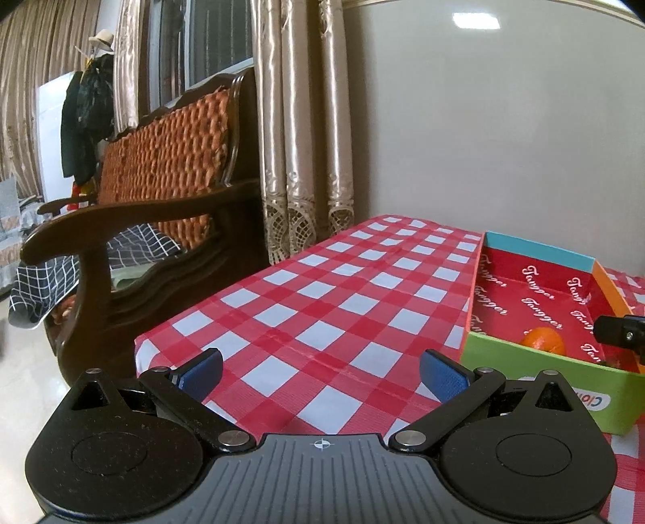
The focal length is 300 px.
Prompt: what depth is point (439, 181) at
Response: 0.574 metres from the camera.

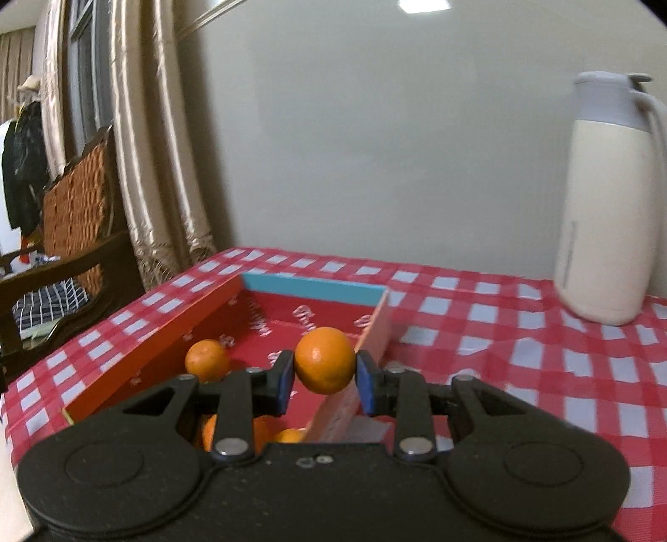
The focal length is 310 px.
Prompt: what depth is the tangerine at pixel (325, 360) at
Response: 0.118 metres from the camera.

